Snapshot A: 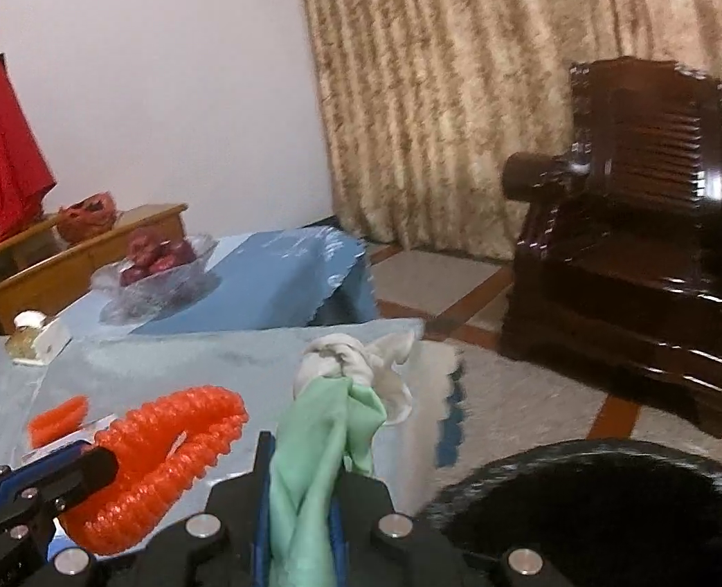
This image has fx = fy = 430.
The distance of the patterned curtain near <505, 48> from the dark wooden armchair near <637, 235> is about 1.02 m.
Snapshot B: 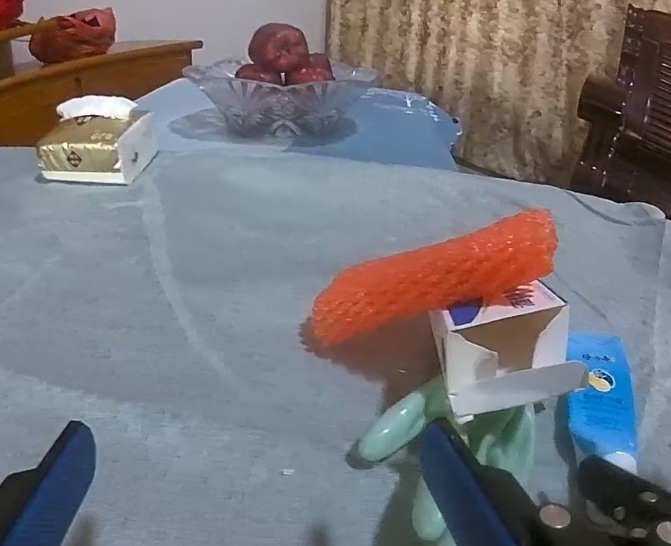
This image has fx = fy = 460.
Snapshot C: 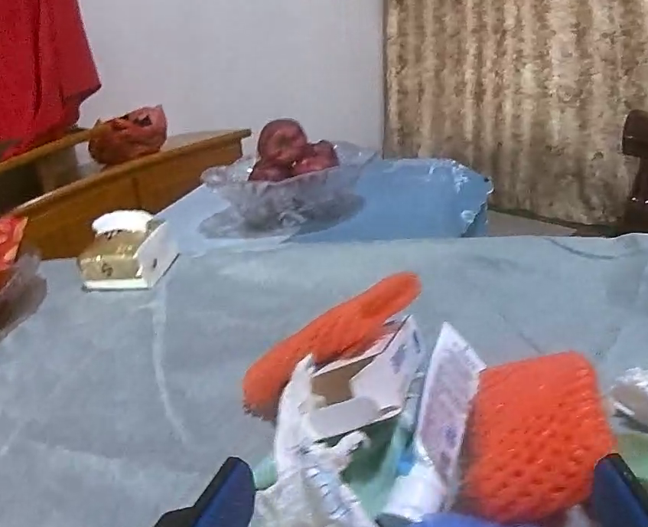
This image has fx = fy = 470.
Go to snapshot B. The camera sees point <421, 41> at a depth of 2.02 m.
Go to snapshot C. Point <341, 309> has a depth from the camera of 0.24 m.
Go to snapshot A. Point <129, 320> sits 0.71 m from the camera.
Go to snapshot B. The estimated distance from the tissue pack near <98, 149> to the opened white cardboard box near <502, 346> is 0.41 m.
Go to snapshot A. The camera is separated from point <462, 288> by 1.84 m.
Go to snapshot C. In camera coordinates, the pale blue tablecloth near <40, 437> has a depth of 0.31 m.
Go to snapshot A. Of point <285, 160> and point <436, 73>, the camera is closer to point <436, 73>.
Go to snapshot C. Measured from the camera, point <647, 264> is 0.38 m away.
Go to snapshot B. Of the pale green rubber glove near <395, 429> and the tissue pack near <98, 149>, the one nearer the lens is the pale green rubber glove.
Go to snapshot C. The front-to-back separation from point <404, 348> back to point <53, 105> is 0.77 m.
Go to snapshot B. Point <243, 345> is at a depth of 0.24 m.
